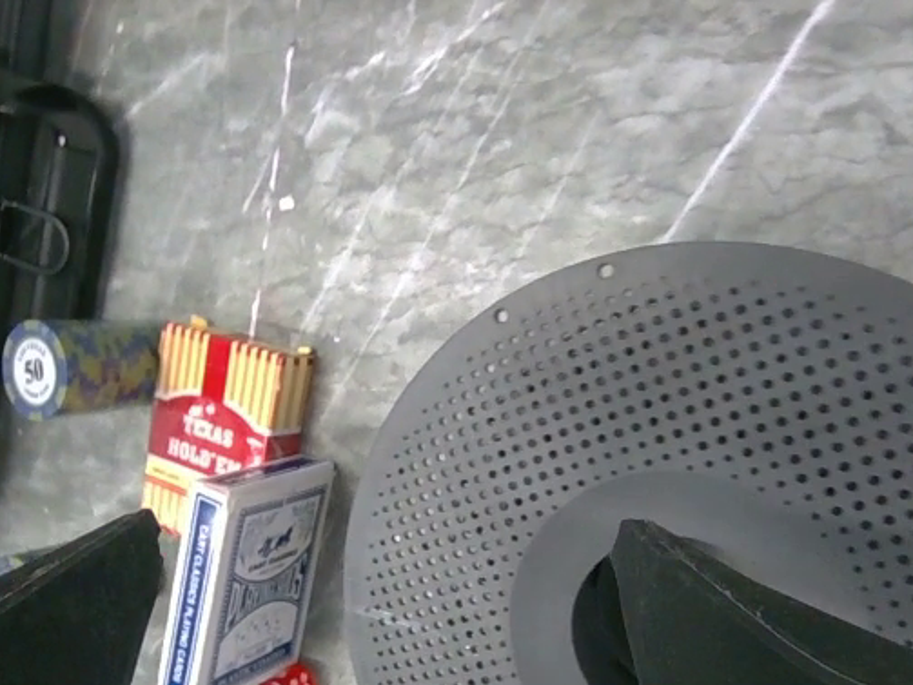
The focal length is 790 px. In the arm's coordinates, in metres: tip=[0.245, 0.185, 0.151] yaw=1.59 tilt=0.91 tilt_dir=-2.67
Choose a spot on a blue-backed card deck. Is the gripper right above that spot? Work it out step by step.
Blue-backed card deck: pixel (256, 509)
Spot straight below the gripper: (529, 483)
Offset right in the image ~ -0.109 m
Offset up in the image ~ -0.019 m
Image right, in the arm's axes = (cos(yaw), sin(yaw)) = (cos(1.59), sin(1.59)) = (-0.019, 1.000)
Image up, in the arm's axes = (-sin(yaw), cos(yaw)) = (-1.000, -0.019)
Move = offset right * image right + offset up * image up = -0.109 * (-0.019, 1.000) + (-0.019) * (-1.000, -0.019) = (0.021, -0.109) m
Goal = tip + move = (0.245, 0.185) + (0.021, -0.109) = (0.266, 0.076) m
Length of the move = sqrt(0.021**2 + (-0.109)**2) = 0.111 m
Lined up (within 0.02 m)? 0.111 >= 0.02, so no
